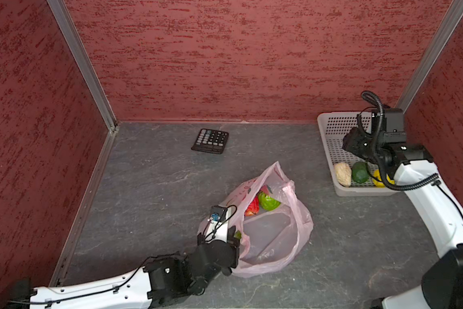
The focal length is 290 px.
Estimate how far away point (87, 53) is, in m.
1.02
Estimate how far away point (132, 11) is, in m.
0.91
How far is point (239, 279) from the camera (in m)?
0.84
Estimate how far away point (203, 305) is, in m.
0.80
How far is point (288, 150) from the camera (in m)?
1.16
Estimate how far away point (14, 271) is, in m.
0.73
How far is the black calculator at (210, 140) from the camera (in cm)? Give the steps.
Edge pixels: (195, 138), (226, 143)
Real size ≈ 12.6 cm
Size in pixels = √((226 − 195)² + (143 − 138)²) = 31 px
Depth = focal length × real size ÷ size in pixels = 290 × 12.6 ÷ 31 = 117.9 cm
